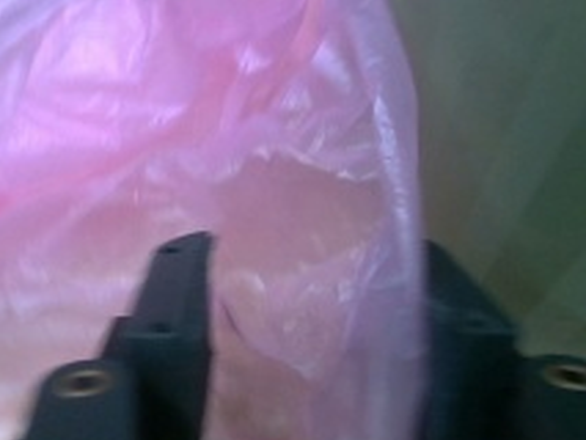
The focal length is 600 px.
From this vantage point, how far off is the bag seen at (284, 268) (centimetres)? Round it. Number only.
10
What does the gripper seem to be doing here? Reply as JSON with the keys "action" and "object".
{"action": "grasping or handling", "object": "thin plastic bag or sheet"}
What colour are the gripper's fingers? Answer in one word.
Black
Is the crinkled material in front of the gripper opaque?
No, it's see-through.
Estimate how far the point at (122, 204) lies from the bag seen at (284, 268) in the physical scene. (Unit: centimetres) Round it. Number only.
3
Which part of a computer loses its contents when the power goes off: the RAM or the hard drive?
The RAM
